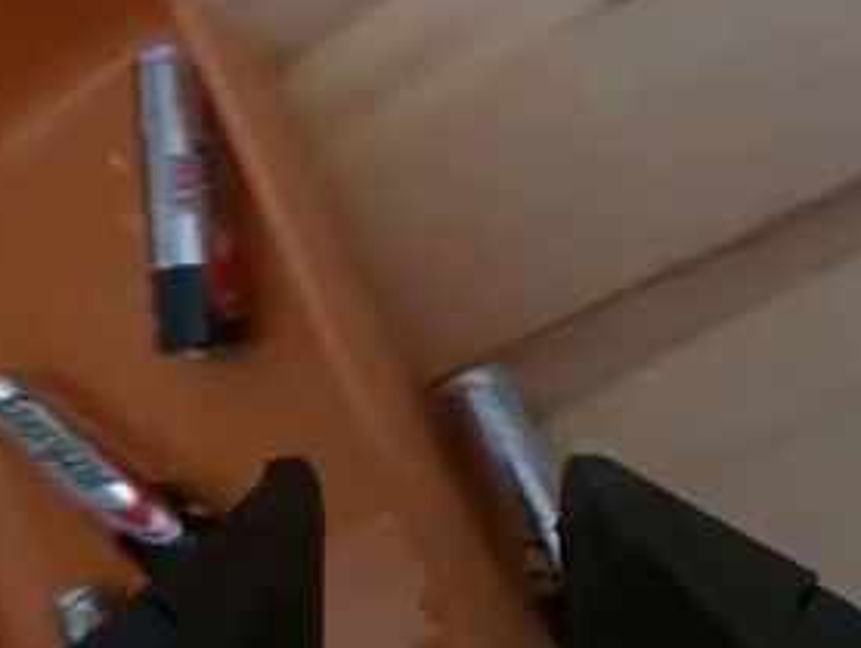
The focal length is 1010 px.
[request] gripper aperture needed for the silvery-dark battery near x=184, y=144?
[reply] 0.013 m
[request] From the image, estimate how long the silvery-dark battery near x=184, y=144 really is.
[reply] 0.052 m
